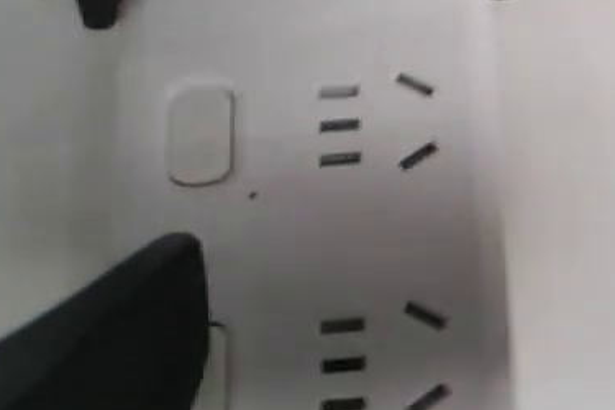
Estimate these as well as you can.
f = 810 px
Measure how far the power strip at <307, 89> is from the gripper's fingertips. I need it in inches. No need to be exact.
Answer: 2 in
